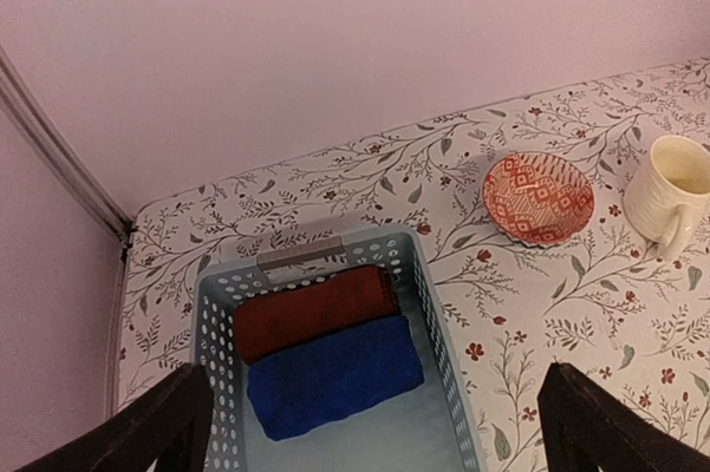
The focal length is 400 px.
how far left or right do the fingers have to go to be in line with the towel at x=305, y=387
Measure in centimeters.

5.5 cm left

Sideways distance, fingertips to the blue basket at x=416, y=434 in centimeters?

3.6 cm right

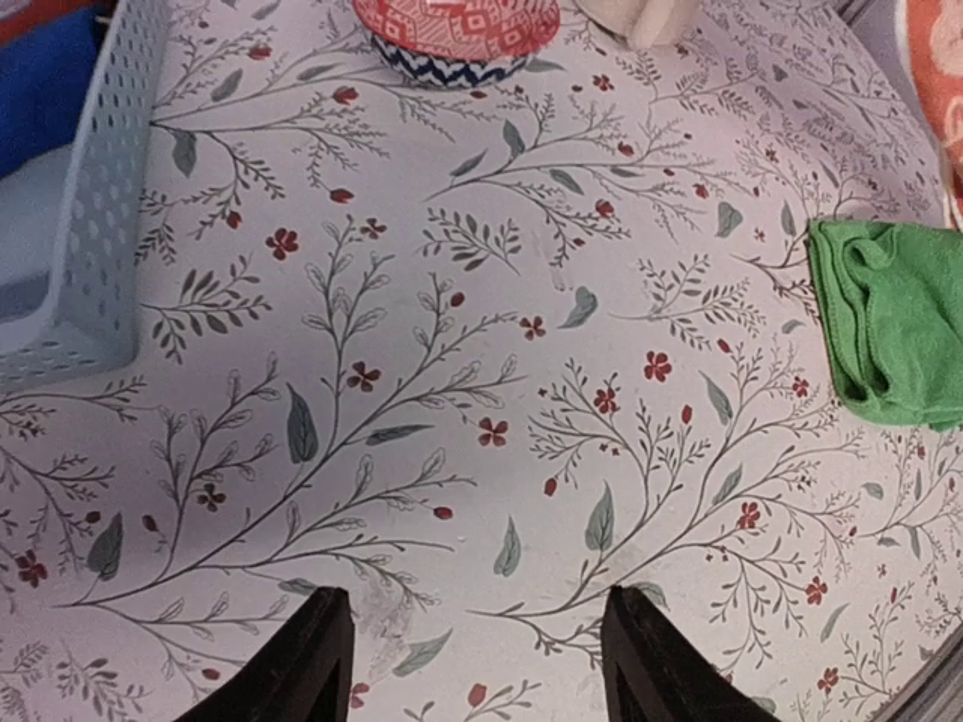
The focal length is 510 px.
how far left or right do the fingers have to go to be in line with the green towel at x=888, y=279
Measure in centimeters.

28.8 cm right

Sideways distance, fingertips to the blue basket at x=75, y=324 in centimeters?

14.4 cm left

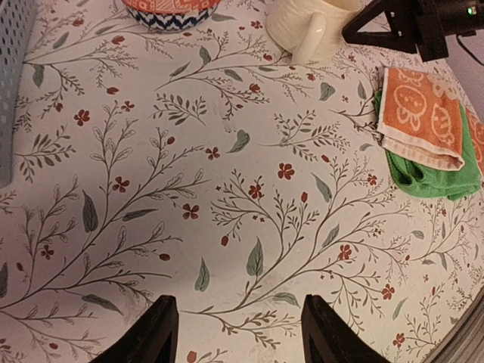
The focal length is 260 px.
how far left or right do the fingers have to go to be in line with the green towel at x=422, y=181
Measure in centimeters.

21.3 cm right

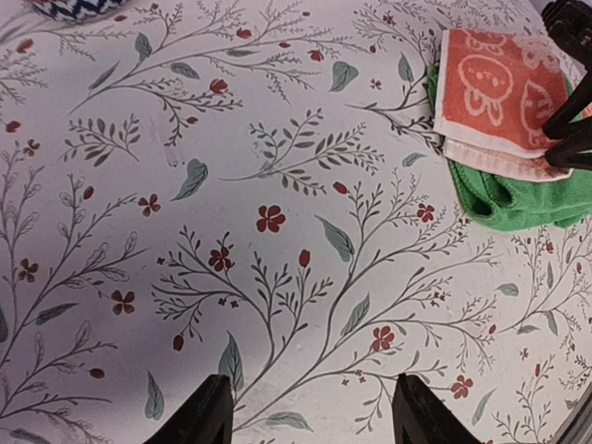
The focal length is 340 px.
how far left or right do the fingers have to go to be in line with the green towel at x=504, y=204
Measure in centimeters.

14.0 cm right

